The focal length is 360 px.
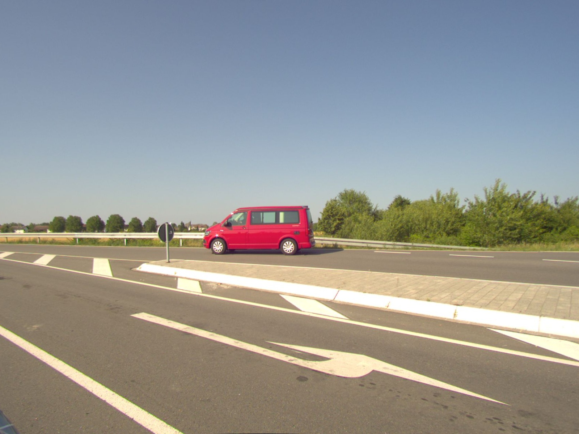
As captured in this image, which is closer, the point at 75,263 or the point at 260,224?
the point at 75,263

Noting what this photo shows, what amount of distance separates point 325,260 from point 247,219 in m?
4.01

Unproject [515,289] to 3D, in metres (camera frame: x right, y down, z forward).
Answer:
(4.11, 1.30, 6.92)

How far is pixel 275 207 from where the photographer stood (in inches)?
584

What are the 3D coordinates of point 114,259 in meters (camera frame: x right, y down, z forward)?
(-6.98, 1.67, 13.96)

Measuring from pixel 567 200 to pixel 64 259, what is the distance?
43400 mm

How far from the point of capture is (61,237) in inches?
898

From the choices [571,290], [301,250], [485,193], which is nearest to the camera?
[571,290]

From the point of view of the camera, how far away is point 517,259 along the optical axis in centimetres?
1363

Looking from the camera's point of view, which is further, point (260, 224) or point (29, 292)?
point (260, 224)

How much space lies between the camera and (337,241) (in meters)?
18.0

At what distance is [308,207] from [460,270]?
237 inches

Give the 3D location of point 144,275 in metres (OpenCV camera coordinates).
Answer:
(-4.01, 1.58, 9.73)

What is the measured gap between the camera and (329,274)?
8727 millimetres

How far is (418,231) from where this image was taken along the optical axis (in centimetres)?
3543

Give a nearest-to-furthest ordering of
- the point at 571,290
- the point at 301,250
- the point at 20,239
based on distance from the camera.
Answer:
the point at 571,290
the point at 301,250
the point at 20,239

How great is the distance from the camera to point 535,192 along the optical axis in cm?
3466

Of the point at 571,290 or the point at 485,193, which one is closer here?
the point at 571,290

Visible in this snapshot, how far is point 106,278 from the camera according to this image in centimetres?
929

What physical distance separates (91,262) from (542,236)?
1417 inches

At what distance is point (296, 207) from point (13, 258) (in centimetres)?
1241

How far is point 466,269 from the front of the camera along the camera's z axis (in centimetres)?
1073

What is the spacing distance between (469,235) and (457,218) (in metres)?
7.44
